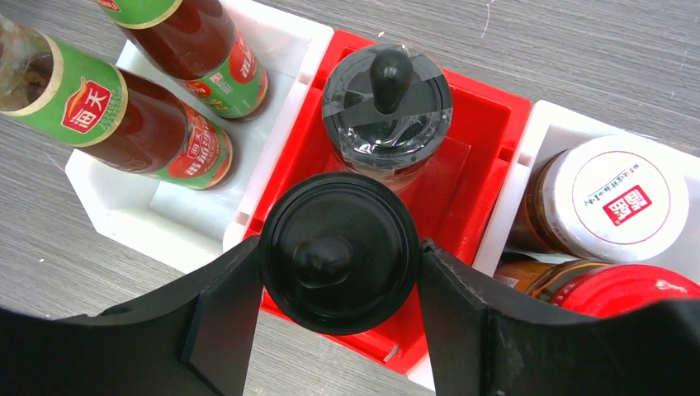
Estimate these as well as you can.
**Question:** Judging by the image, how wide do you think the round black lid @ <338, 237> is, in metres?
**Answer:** 0.059

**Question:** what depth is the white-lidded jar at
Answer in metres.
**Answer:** 0.166

